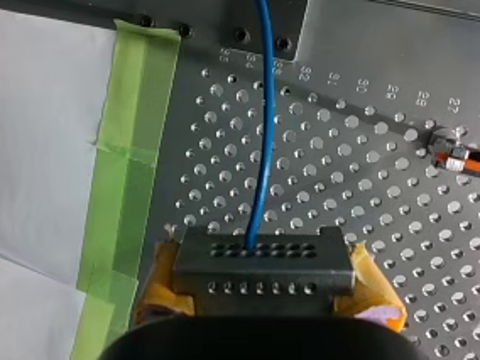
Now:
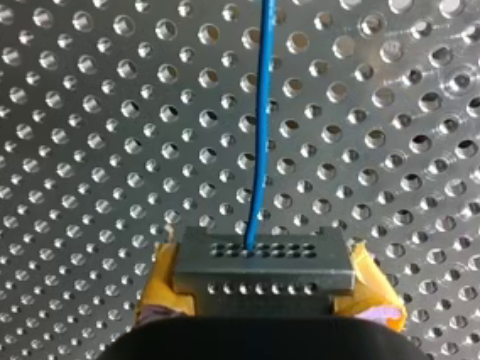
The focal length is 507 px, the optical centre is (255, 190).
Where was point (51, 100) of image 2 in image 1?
out of view
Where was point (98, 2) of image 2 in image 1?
out of view
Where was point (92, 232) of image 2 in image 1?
out of view
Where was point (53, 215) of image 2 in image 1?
out of view
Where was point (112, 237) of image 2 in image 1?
out of view
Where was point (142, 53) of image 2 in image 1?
out of view
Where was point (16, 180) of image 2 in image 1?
out of view
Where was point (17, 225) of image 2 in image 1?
out of view
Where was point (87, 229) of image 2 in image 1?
out of view
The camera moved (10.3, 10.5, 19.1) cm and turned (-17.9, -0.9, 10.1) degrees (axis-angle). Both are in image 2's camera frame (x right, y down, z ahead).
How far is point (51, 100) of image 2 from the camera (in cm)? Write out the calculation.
Same point in image 1: out of view, so can't triangulate
Depth ≈ 26.1 cm
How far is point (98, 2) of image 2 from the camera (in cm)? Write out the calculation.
Same point in image 1: out of view, so can't triangulate
Depth ≈ 23.1 cm
